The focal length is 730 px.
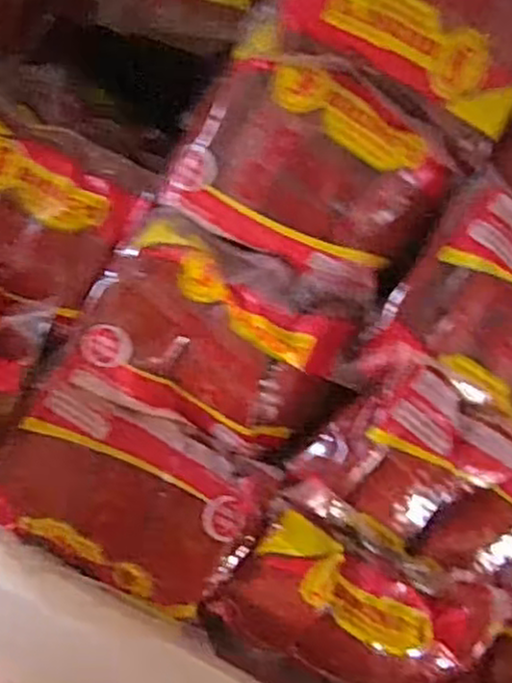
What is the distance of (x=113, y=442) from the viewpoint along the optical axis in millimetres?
364

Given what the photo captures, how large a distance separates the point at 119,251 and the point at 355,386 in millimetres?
132

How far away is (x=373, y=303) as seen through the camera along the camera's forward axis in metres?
0.362

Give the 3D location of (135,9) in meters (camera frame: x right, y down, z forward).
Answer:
(-0.067, -0.182, 0.384)

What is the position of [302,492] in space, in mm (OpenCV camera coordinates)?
(20, 73, 369)

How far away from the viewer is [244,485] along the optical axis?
36.9 cm

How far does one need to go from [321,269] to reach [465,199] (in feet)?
0.234

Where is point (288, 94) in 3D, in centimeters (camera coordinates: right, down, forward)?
(1.3, -11.5, 34.1)

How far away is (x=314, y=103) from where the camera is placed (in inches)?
13.48

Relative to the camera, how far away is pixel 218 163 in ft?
1.146

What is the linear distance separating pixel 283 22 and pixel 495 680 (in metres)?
0.391

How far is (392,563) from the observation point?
0.378m

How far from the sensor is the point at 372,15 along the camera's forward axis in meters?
0.338

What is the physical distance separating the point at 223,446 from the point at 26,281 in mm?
133

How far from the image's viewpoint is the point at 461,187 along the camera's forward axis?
0.351m

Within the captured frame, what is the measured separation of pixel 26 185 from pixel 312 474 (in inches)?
8.12

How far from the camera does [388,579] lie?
0.379 meters

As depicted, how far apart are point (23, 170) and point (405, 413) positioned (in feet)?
0.740
